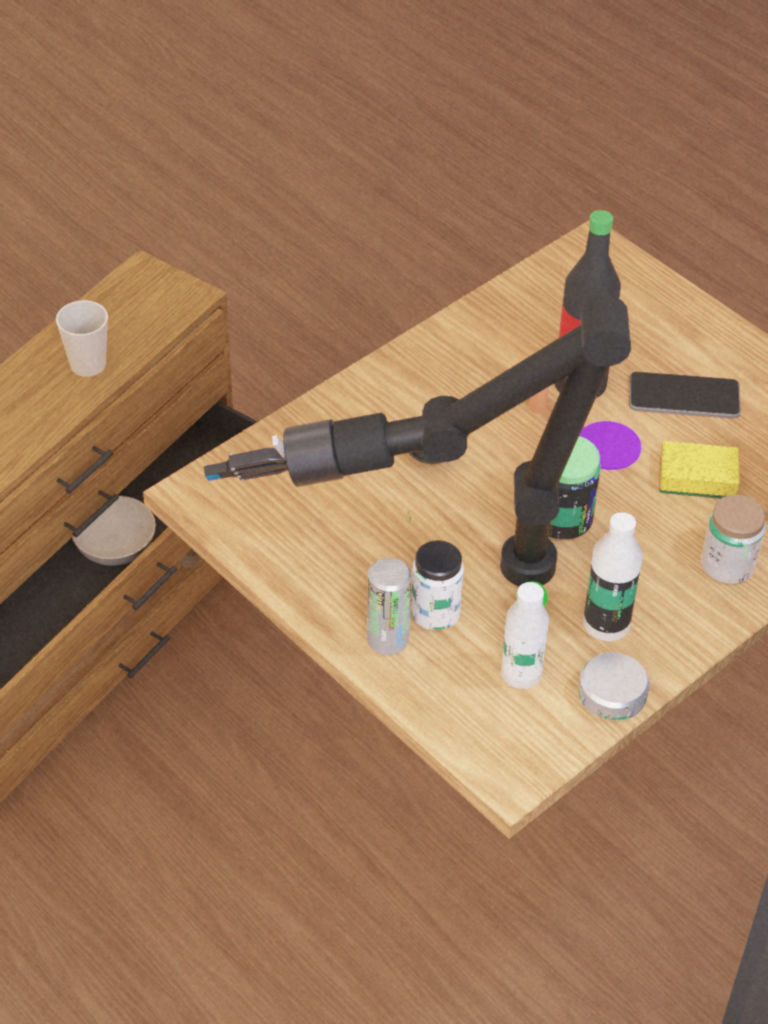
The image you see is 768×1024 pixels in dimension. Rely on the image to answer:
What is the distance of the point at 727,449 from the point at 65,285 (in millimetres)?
2035

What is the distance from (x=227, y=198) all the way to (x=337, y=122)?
1.247 feet

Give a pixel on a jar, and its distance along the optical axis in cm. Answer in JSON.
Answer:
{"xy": [733, 539], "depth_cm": 248.2}

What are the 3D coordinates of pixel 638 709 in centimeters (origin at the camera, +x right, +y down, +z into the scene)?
(31.0, 24.1, 239.3)

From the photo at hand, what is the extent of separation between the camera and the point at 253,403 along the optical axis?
4047 mm

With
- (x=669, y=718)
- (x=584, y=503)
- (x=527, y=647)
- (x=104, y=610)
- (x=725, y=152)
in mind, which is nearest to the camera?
(x=527, y=647)

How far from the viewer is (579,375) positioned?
7.455ft

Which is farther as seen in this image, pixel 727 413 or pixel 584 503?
pixel 727 413

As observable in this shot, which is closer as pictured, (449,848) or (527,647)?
(527,647)

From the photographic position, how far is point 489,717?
7.867ft

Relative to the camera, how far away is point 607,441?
270.8cm

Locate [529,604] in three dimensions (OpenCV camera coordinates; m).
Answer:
(0.172, 0.109, 2.322)

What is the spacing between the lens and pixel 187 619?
12.027 feet

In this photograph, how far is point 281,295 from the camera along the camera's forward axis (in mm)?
4269

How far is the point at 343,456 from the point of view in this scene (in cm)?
237.8

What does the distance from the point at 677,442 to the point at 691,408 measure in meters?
0.102

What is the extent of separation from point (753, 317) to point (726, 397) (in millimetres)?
1541

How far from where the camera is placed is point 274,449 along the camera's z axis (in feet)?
7.880
